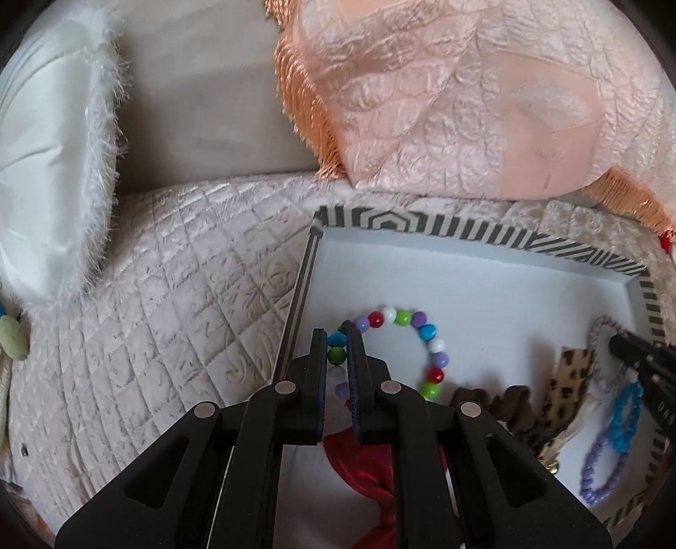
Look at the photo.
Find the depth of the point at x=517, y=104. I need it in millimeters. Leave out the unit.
135
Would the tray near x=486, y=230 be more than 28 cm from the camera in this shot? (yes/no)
No.
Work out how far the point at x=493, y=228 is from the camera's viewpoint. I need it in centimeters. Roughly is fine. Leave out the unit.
14
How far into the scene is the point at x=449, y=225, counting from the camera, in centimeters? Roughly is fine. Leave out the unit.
15
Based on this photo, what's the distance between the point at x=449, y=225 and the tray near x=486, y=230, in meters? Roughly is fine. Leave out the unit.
0.03
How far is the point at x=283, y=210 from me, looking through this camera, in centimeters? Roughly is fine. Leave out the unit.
22
